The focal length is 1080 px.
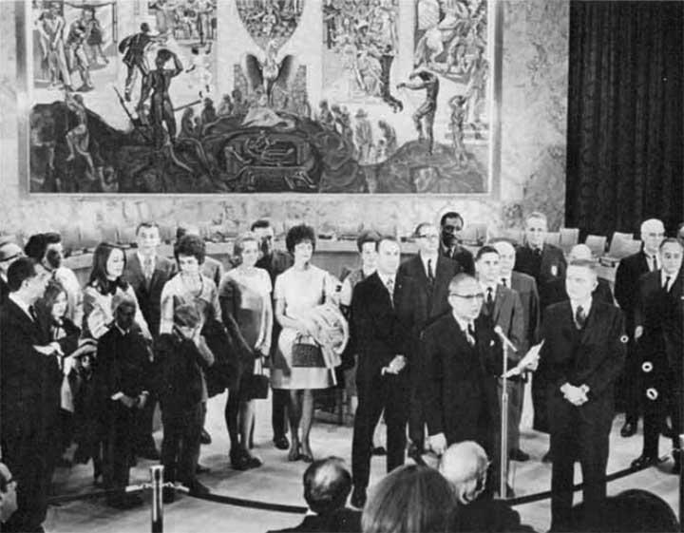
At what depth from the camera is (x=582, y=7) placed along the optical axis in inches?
669

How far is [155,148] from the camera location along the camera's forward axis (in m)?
16.3

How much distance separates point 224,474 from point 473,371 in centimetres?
253

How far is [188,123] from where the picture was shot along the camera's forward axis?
16406 millimetres

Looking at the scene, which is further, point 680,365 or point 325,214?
point 325,214

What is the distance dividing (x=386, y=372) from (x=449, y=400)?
2.88ft

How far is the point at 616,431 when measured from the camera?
984cm

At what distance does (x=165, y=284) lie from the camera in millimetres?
8398

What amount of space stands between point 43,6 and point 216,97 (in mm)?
2822

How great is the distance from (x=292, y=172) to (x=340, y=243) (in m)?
1.67

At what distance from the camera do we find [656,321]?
28.8 feet

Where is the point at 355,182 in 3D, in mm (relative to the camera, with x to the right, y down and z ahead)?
(216, -1311, 16953)

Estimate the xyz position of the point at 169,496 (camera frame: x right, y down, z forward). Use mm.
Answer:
(-1245, 1660, 7805)

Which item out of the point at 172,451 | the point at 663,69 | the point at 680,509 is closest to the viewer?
the point at 680,509

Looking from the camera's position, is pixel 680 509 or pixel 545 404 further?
pixel 545 404

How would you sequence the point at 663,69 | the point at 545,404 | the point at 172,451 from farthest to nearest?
the point at 663,69 > the point at 545,404 > the point at 172,451

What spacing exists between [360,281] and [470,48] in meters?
9.63

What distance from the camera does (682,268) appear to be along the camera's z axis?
340 inches

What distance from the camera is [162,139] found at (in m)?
16.3

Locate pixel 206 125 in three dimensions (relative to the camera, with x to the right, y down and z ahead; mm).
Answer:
(-2067, -2147, 16500)

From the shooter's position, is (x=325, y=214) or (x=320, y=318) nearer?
(x=320, y=318)

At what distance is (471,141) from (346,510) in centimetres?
1281

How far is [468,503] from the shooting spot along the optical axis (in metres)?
4.84
